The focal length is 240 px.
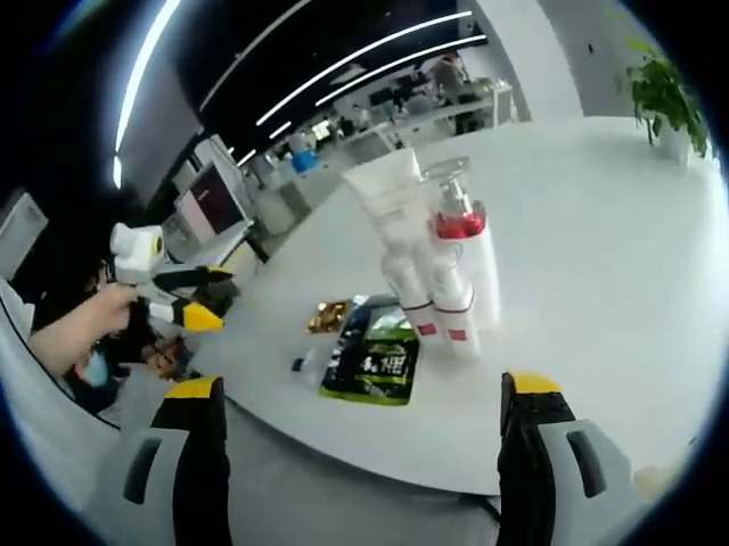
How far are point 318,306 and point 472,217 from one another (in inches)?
12.24

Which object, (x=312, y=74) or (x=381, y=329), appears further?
(x=312, y=74)

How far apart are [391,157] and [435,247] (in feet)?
0.241

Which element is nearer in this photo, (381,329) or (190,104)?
(381,329)

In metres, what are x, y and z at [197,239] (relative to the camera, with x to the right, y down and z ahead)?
(-0.651, -0.137, 0.795)

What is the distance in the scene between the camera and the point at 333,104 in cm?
371.2

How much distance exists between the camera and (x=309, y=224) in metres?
0.844

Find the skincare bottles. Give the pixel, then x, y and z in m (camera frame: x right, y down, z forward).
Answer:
(439,273), at (0.052, 0.000, 0.156)

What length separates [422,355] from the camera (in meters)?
0.240

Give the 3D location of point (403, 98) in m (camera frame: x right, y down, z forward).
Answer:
(0.775, -3.214, 3.517)

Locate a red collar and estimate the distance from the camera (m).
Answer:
[460,223], 0.159 m

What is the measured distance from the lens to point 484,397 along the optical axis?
171 mm

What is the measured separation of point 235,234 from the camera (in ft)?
2.135

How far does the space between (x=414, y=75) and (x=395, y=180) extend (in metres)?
4.734

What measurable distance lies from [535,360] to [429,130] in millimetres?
2427

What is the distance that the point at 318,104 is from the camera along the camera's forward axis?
368.0 centimetres

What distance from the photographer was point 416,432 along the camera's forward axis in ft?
0.581

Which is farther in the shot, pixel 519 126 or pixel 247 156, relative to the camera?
pixel 247 156

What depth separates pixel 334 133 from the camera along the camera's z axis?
13.278 feet
